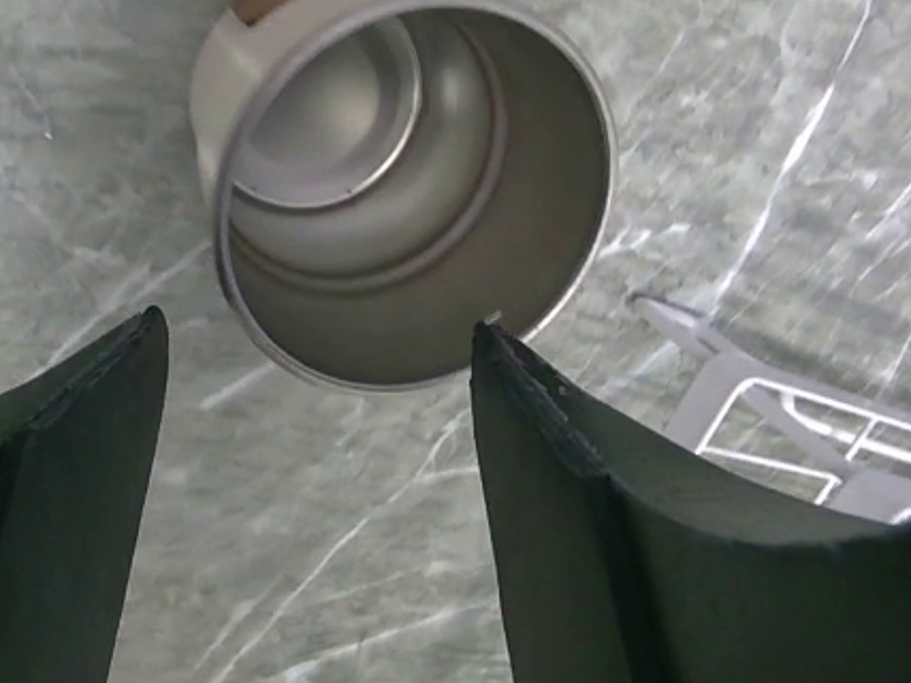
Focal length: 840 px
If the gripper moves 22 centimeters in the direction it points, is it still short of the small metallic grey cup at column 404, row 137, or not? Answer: no
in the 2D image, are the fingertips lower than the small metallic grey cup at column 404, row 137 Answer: yes
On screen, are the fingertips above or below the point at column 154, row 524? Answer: above
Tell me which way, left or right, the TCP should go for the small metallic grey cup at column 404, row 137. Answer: right
